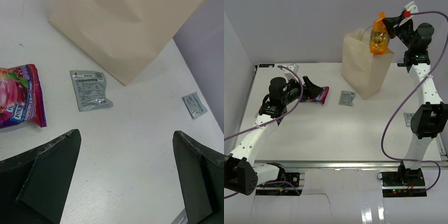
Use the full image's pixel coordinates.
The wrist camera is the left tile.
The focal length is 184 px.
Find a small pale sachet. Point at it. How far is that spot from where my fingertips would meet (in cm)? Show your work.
Where the fingertips would meet: at (125, 134), depth ≈ 14.9 cm
Small pale sachet: at (194, 104), depth ≈ 69.1 cm
Forward = object depth - fingertip depth = 69.1 - 14.9 = 54.2 cm
Right of the fingertips ≈ 24.1 cm
Down from the fingertips ≈ -5.1 cm
Total distance = √(forward² + right² + down²) = √(54.2² + 24.1² + (-5.1)²) = 59.5 cm
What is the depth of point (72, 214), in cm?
34.2
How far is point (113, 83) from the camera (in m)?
0.509
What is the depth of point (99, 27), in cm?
41.9
